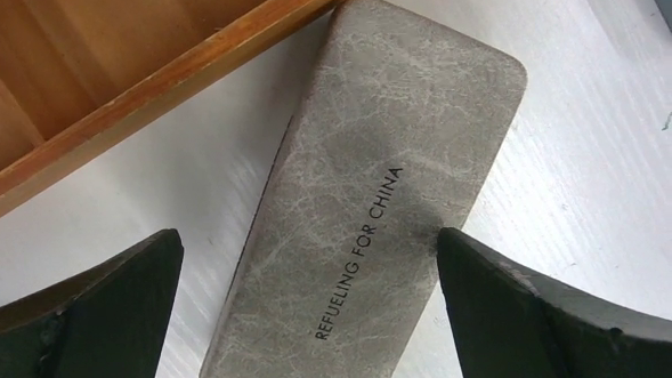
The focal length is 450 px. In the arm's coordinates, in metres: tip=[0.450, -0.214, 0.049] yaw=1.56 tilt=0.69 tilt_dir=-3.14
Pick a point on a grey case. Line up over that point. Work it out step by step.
Grey case: at (402, 121)
Going straight down, the gripper lands at: (306, 235)
Offset right in the image ≈ 0.031 m
Offset up in the image ≈ 0.038 m
Image right, in the arm's axes = (cos(yaw), sin(yaw)) = (cos(1.56), sin(1.56)) = (0.011, 1.000)
Image up, in the arm's axes = (-sin(yaw), cos(yaw)) = (-1.000, 0.011)
Move = offset right × image right + offset up × image up = 0.031 × (0.011, 1.000) + 0.038 × (-1.000, 0.011) = (-0.038, 0.031) m
Goal = tip + move = (0.450, -0.214) + (-0.038, 0.031) = (0.412, -0.183) m
Distance to move = √((-0.038)² + 0.031²) = 0.049 m
Lined up before moving (within 0.02 m)? 0.049 ≥ 0.02, so no
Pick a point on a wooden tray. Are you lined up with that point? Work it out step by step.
Wooden tray: at (90, 16)
Going straight down, the gripper lands at: (306, 235)
Offset right in the image ≈ -0.077 m
Offset up in the image ≈ 0.075 m
Image right, in the arm's axes = (cos(yaw), sin(yaw)) = (cos(1.56), sin(1.56)) = (0.011, 1.000)
Image up, in the arm's axes = (-sin(yaw), cos(yaw)) = (-1.000, 0.011)
Move = offset right × image right + offset up × image up = -0.077 × (0.011, 1.000) + 0.075 × (-1.000, 0.011) = (-0.076, -0.076) m
Goal = tip + move = (0.450, -0.214) + (-0.076, -0.076) = (0.374, -0.290) m
Distance to move = √((-0.076)² + (-0.076)²) = 0.107 m
Lined up (within 0.02 m)? 0.107 ≥ 0.02, so no
